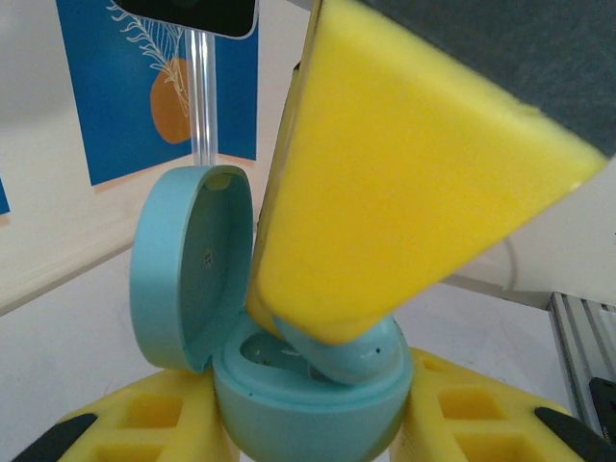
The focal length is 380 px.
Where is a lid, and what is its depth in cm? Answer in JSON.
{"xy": [193, 236], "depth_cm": 7.5}
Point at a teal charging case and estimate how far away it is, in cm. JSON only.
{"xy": [285, 413], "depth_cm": 5.8}
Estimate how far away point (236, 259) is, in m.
0.10
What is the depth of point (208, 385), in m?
0.07
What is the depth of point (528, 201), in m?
0.04
